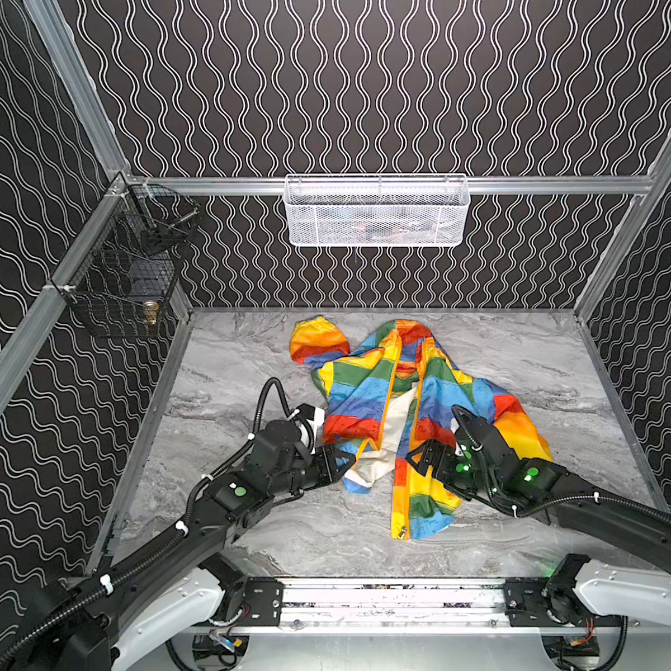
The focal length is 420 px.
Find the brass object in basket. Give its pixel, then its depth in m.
(150, 305), 0.827 m
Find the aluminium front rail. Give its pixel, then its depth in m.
(345, 608), 0.763 m
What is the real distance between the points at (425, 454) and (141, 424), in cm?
72.6
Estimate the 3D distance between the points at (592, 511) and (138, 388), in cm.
98.5
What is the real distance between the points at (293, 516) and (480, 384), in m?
0.527
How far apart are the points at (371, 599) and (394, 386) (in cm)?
45.4
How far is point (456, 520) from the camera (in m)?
0.852
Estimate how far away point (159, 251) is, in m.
0.940
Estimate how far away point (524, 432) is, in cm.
92.0
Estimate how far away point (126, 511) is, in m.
0.878
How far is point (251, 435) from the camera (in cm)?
61.0
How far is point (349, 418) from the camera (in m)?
0.977
